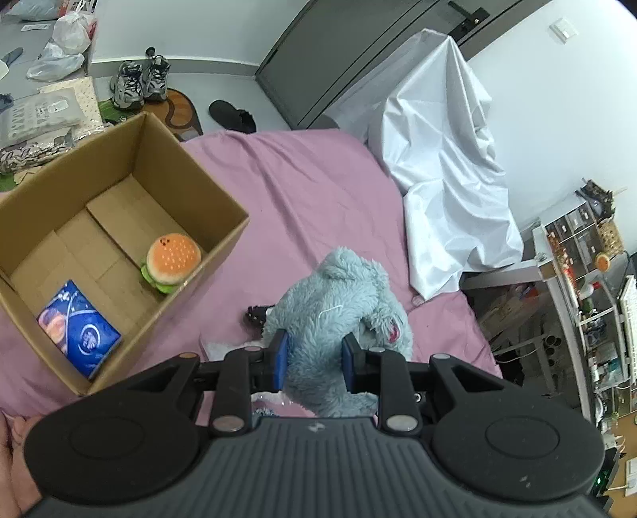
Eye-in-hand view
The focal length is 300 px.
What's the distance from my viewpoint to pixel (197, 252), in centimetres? 26.5
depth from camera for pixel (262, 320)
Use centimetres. 29.5
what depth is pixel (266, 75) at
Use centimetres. 132.3
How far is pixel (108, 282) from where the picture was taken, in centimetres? 22.9
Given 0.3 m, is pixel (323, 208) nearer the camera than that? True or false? False
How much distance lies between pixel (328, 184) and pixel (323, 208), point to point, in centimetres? 5.5
